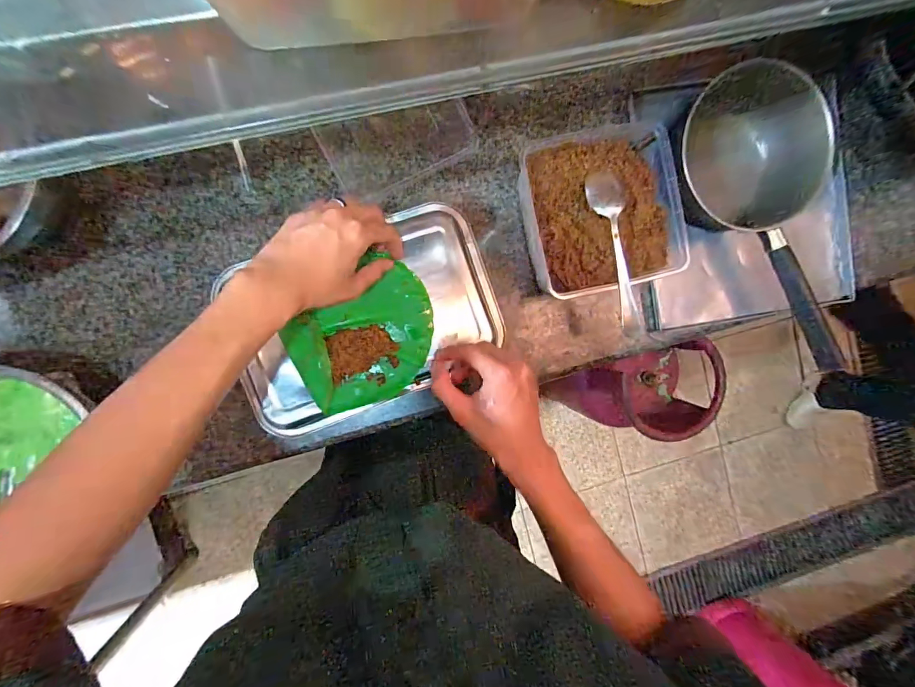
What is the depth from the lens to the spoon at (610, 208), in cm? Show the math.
Edge pixels: (597, 171), (641, 328)
Actual span parallel to the image plane ≈ 17.3 cm
Apparent span = √((641 - 597)² + (328 - 171)²) = 163 px
Focal length ≈ 400 px
Depth = focal length × actual span / apparent span = 400 × 17.3 / 163 = 42.5 cm
